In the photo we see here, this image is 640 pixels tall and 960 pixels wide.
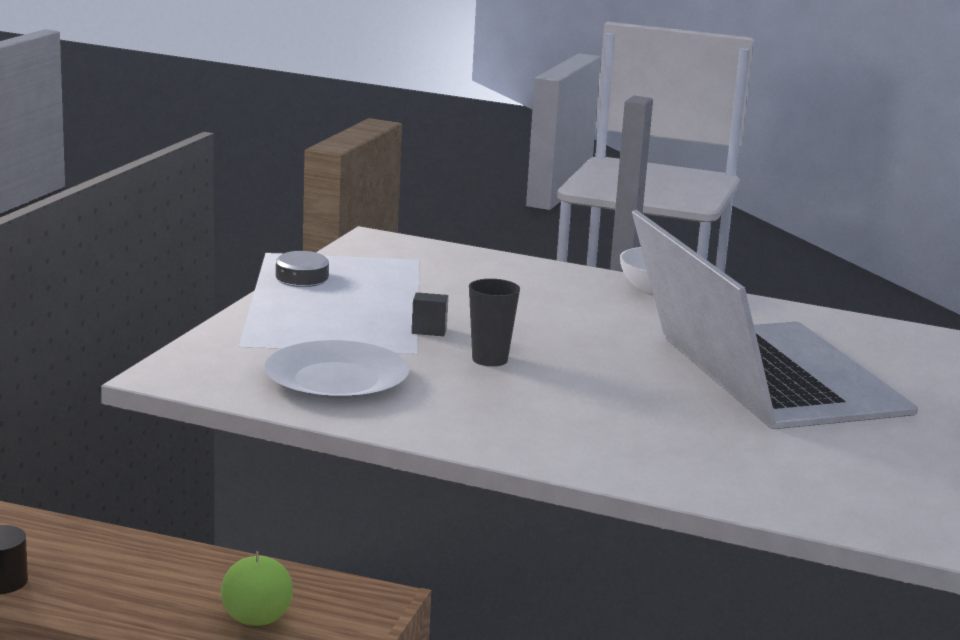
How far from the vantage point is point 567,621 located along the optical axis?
10.801 ft

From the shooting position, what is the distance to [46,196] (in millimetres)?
5723

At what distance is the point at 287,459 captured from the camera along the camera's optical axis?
3904 mm

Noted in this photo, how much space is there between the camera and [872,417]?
228.4 cm

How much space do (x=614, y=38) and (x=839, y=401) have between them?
2.558 metres

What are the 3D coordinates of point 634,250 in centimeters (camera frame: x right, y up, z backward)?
(25.6, 11.5, -277.3)

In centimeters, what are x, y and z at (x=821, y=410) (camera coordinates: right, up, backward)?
(46.5, -12.3, -227.7)

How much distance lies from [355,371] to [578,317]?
1.399 feet

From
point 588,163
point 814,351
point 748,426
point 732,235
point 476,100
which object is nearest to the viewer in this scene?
point 748,426

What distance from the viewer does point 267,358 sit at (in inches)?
91.34

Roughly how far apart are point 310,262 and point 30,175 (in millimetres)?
3238

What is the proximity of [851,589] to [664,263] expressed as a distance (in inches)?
53.48

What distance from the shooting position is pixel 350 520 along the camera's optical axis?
11.936ft

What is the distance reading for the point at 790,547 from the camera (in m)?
1.961

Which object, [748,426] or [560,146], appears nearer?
[748,426]

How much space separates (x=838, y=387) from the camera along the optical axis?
7.734ft

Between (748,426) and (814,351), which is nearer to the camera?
(748,426)
